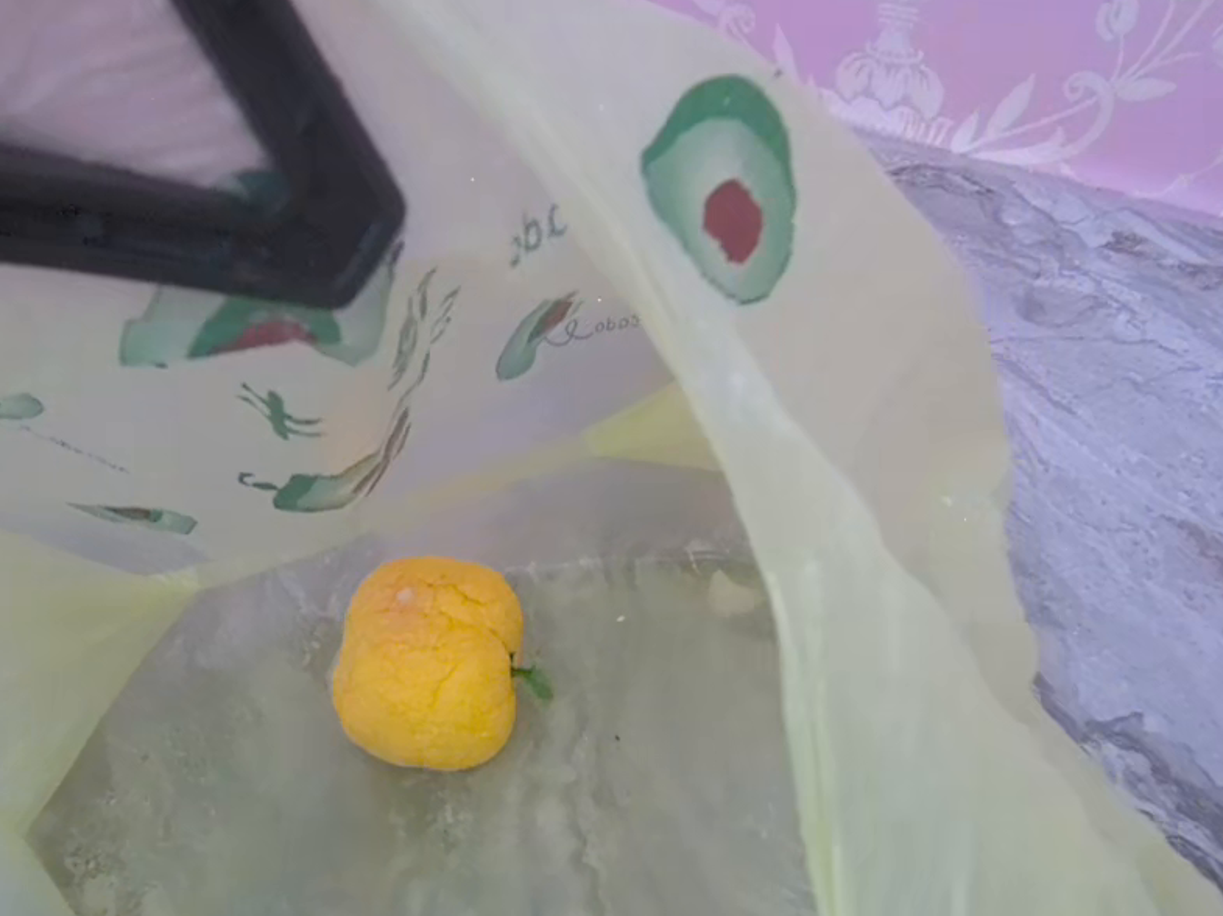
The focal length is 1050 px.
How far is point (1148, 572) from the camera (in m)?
0.370
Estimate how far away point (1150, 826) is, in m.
0.307
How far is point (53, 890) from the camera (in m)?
0.337
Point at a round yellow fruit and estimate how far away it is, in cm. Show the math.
Location: (433, 620)
Edges: (338, 653), (511, 671)
Size in pixels = √((511 - 338)² + (671 - 653)²) = 174 px
Real size ≈ 5.5 cm
Depth = focal length · real size / size in pixels = 1050 · 5.5 / 174 = 33.2 cm
